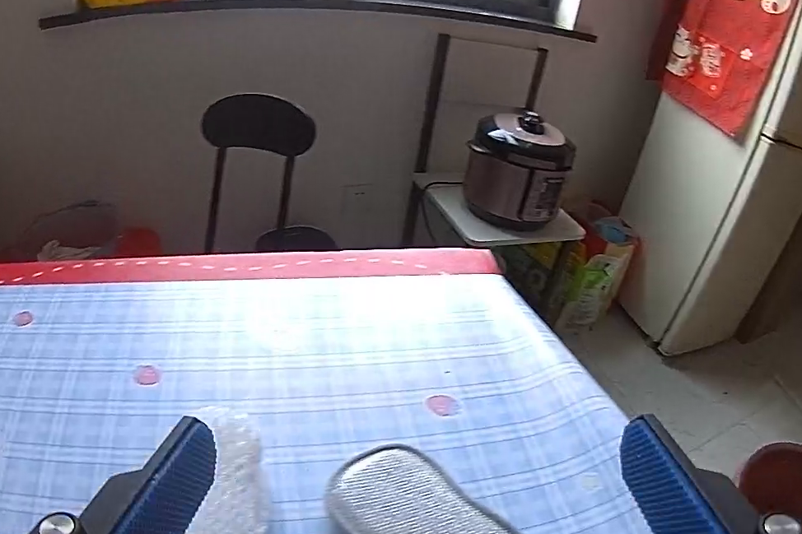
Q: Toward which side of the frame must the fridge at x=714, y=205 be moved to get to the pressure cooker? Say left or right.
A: Left
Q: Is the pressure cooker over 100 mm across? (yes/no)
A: Yes
